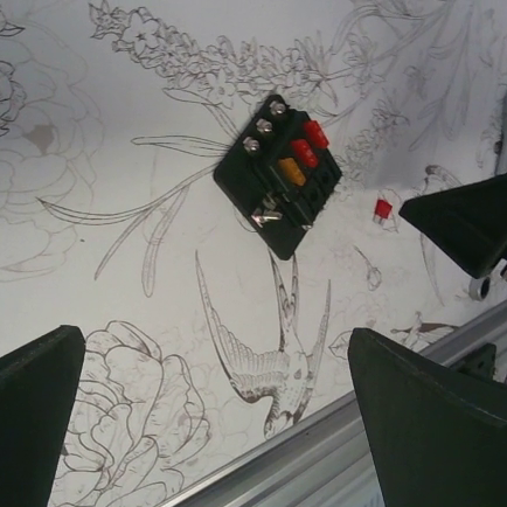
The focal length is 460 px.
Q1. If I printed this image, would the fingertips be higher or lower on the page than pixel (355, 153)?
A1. lower

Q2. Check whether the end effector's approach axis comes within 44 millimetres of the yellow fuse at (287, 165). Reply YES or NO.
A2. NO

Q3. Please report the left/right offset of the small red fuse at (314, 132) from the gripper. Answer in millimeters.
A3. right by 63 millimetres

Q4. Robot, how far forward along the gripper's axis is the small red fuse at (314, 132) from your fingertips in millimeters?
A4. 162 millimetres

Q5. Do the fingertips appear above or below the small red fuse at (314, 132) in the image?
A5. below

